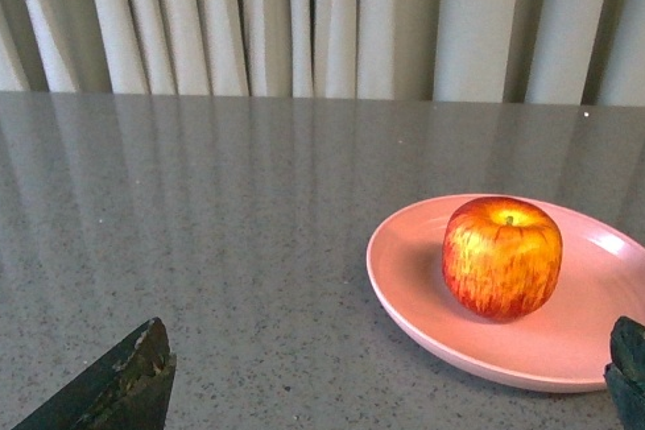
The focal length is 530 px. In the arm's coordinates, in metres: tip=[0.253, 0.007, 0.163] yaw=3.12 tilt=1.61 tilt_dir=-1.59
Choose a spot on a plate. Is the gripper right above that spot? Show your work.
Plate: pixel (598, 333)
Spot straight below the gripper: below the picture
Offset right in the picture ≈ 0.158 m
Offset up in the picture ≈ 0.169 m
Picture right, in the arm's axes = (cos(yaw), sin(yaw)) = (cos(3.12), sin(3.12)) = (-1.000, 0.022)
Picture up, in the arm's axes = (-sin(yaw), cos(yaw)) = (-0.022, -1.000)
Move = offset right × picture right + offset up × picture up = 0.158 × (-1.000, 0.022) + 0.169 × (-0.022, -1.000) = (-0.162, -0.166) m
New position = tip + move = (0.253, 0.007) + (-0.162, -0.166) = (0.091, -0.159) m
Length of the move = √((-0.162)² + (-0.166)²) = 0.232 m
Lined up (within 0.02 m)? 0.232 ≥ 0.02, so no
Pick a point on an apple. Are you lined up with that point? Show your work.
Apple: pixel (501, 256)
Spot straight below the gripper: below the picture
Offset right in the picture ≈ 0.087 m
Offset up in the picture ≈ 0.167 m
Picture right, in the arm's axes = (cos(yaw), sin(yaw)) = (cos(3.12), sin(3.12)) = (-1.000, 0.022)
Picture up, in the arm's axes = (-sin(yaw), cos(yaw)) = (-0.022, -1.000)
Move = offset right × picture right + offset up × picture up = 0.087 × (-1.000, 0.022) + 0.167 × (-0.022, -1.000) = (-0.091, -0.165) m
New position = tip + move = (0.253, 0.007) + (-0.091, -0.165) = (0.162, -0.158) m
Length of the move = √((-0.091)² + (-0.165)²) = 0.188 m
Lined up (within 0.02 m)? 0.188 ≥ 0.02, so no
